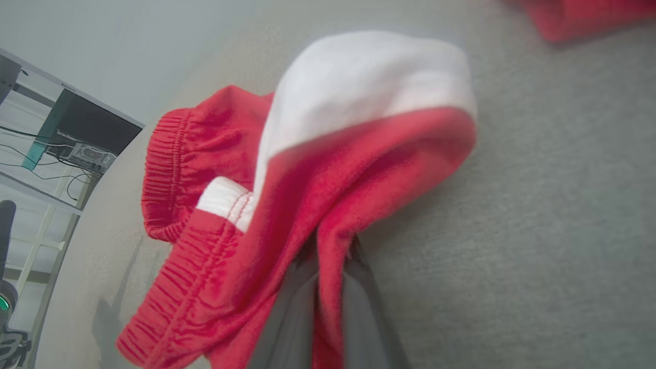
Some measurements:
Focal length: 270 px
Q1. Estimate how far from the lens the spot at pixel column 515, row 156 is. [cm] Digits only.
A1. 10.3

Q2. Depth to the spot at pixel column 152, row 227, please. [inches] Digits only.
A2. 5.6

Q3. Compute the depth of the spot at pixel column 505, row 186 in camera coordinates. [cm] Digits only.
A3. 10.2

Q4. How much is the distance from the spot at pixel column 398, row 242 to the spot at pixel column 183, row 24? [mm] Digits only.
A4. 715

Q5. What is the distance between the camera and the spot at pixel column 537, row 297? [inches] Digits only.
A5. 3.4

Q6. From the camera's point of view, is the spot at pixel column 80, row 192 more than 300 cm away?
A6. nope

